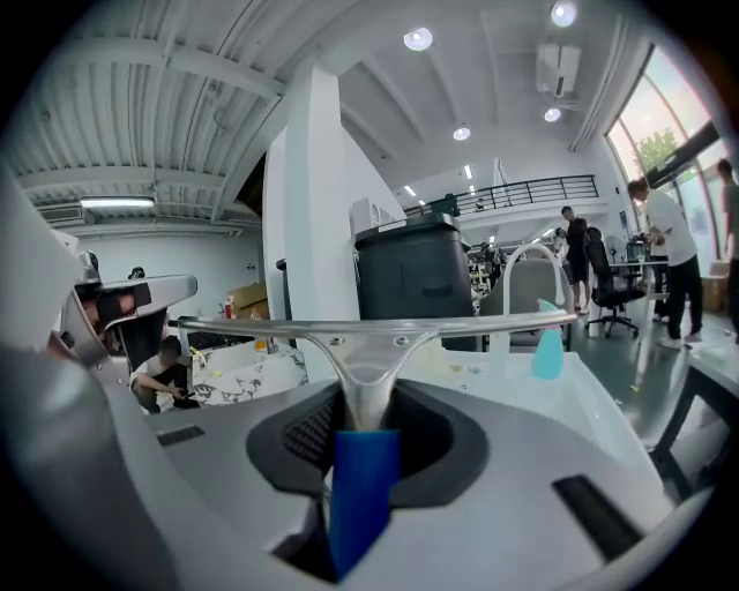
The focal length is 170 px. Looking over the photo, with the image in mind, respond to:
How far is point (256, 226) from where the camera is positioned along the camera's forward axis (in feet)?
10.223

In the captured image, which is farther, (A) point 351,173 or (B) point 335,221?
(A) point 351,173

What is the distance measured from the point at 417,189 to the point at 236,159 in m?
5.703

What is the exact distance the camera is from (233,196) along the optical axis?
2.025 m

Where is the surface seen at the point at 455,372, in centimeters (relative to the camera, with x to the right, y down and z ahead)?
(26.2, 23.6, 46.5)

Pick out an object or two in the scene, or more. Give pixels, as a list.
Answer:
- blue handle (363,486)
- blade (371,328)

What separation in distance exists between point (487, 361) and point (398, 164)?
21.607ft

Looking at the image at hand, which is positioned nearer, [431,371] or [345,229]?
[431,371]

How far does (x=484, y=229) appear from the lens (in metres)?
4.621

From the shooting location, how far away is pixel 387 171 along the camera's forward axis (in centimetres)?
535.6

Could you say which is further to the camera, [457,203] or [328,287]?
[457,203]

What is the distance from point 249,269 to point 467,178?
679.1 cm

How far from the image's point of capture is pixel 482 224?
14.320ft

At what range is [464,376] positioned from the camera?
1.449 feet

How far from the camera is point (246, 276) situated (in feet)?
11.314

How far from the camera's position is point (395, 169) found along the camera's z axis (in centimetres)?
521.1

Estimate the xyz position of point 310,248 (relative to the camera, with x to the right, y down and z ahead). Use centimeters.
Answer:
(-21.8, -16.9, 62.7)

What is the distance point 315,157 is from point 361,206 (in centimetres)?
152.3
